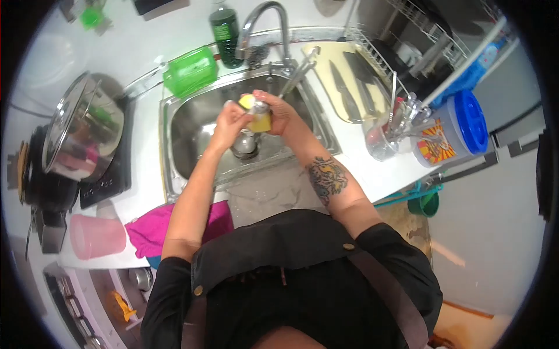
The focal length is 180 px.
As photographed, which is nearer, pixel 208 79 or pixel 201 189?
pixel 201 189

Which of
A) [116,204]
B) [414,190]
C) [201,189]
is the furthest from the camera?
[414,190]

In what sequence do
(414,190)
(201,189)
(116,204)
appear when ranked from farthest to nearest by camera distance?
(414,190) → (116,204) → (201,189)

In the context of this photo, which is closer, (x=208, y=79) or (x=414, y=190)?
(x=208, y=79)

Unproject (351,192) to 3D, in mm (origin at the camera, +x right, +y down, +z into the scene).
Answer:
(132, 31, 303)

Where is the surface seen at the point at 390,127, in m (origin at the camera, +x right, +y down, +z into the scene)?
(0.271, -0.114, 0.359)

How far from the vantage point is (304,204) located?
0.407 metres

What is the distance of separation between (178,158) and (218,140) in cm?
28.5

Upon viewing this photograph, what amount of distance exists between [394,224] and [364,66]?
1385mm

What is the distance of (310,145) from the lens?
13.36 inches

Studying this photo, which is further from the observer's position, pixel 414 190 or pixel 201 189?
pixel 414 190

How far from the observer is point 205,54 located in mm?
439

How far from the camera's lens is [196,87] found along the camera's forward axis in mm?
458

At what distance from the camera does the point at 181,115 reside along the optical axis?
489mm

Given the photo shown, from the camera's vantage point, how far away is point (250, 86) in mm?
534

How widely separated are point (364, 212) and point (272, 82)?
0.466 meters

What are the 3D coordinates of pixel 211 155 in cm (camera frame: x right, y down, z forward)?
(-13.5, -4.1, 34.8)

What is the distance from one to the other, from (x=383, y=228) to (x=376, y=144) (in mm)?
246

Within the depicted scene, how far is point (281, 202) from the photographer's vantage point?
0.404 meters

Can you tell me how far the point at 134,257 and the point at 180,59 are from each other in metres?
0.596

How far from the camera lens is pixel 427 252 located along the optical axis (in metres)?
1.183

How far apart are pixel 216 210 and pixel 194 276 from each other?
206 millimetres

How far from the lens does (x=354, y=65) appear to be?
48.8 cm
